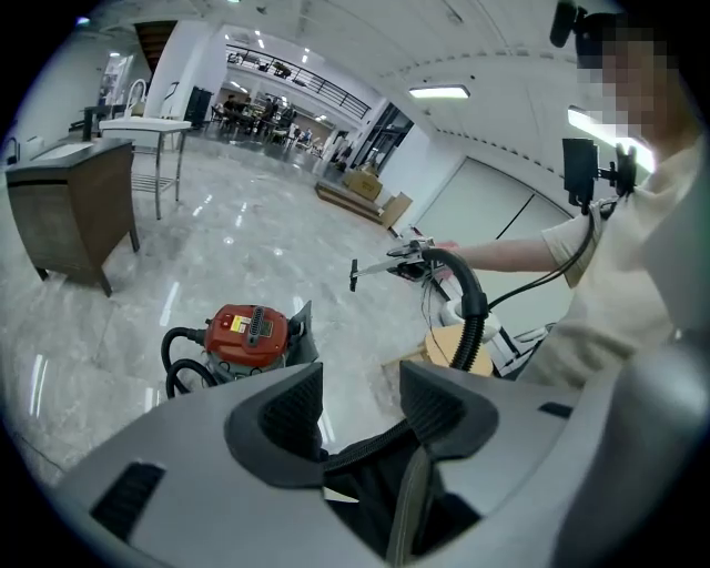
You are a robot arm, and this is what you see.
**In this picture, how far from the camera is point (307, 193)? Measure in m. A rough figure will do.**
about 3.17 metres

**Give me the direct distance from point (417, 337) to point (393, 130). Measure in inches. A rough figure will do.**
about 294 inches

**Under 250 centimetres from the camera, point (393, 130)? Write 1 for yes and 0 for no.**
0

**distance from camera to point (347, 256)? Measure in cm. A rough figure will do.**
about 214 centimetres

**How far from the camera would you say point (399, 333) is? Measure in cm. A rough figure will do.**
about 160 centimetres

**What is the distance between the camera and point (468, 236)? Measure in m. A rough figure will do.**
about 2.85 metres

